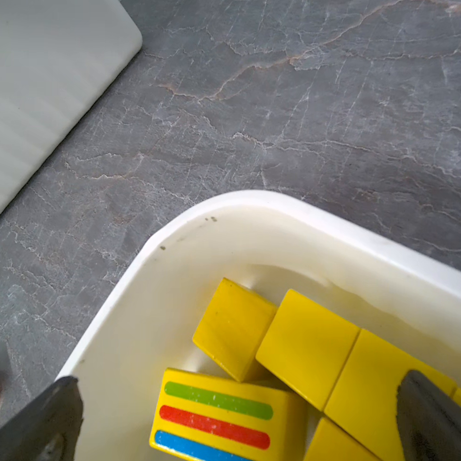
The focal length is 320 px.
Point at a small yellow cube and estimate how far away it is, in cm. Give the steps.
Pixel: (360, 408)
Edge pixels: (363, 444), (410, 356)
Apparent size = √((410 - 363)² + (444 - 356)²) = 100 px
Actual size ≈ 3.1 cm
Depth = focal length · actual size / apparent size = 320 · 3.1 / 100 = 9.9 cm
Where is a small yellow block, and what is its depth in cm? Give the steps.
Pixel: (309, 338)
Edge pixels: (268, 329), (341, 369)
Apparent size = √((341 - 268)² + (369 - 329)²) = 83 px
Actual size ≈ 3.0 cm
Depth = focal length · actual size / apparent size = 320 · 3.0 / 83 = 11.6 cm
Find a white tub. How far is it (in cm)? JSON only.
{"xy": [281, 241], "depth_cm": 12.8}
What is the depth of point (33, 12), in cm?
26.6
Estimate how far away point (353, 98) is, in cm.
19.6
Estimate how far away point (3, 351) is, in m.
0.252
